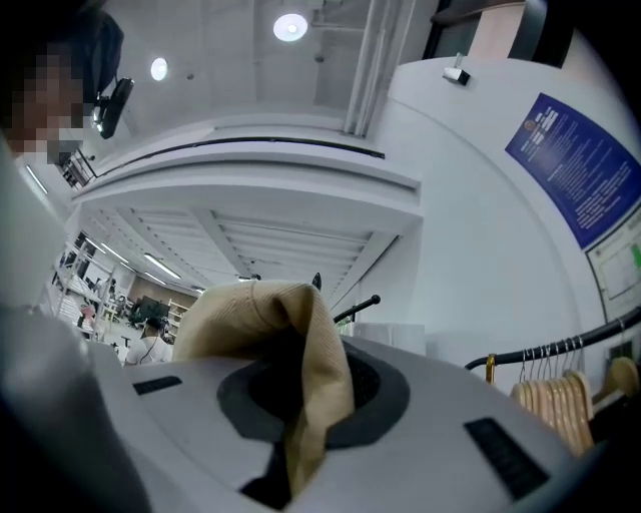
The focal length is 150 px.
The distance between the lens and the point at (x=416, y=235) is 96 cm.
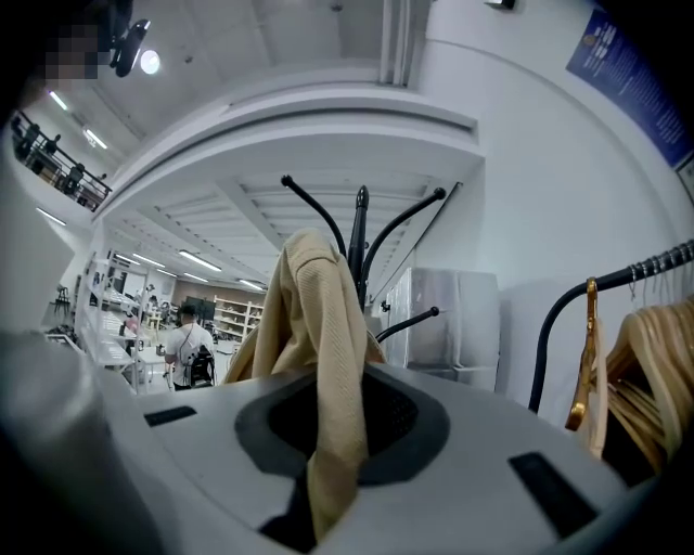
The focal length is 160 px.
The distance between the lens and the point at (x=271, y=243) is 218 cm.
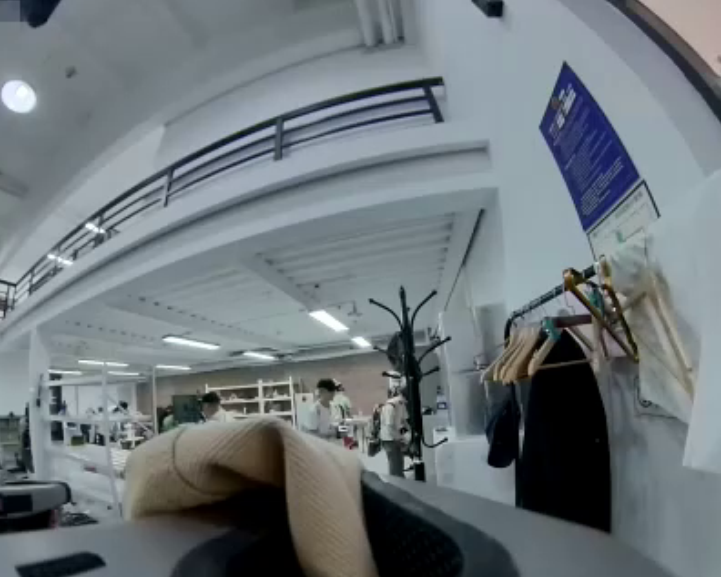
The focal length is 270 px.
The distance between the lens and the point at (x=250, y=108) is 276 cm.
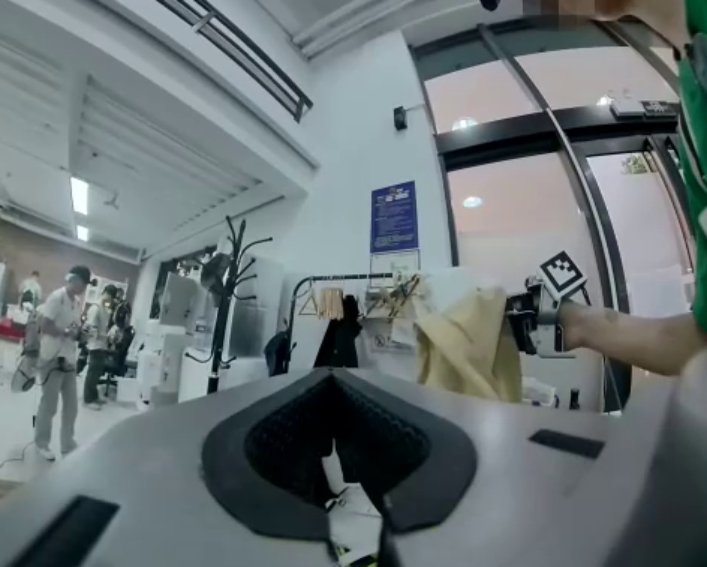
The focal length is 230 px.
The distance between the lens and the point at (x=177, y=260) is 386 cm.
